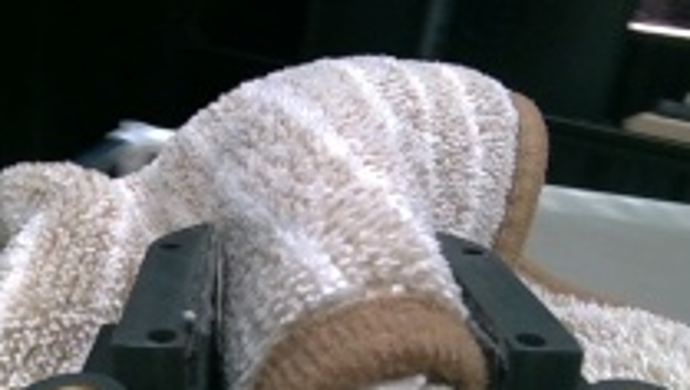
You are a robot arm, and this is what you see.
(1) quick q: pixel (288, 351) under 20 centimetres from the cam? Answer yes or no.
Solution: yes
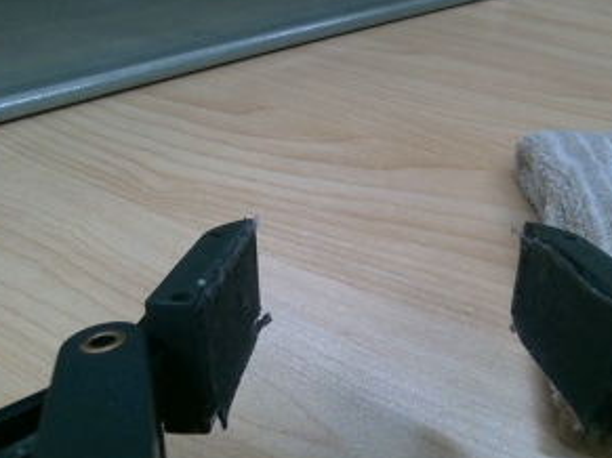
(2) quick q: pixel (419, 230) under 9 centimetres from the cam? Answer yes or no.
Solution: no
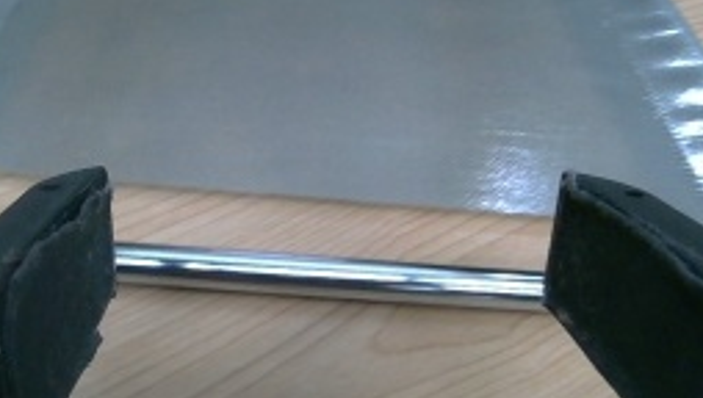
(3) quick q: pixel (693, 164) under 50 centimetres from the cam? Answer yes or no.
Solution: yes
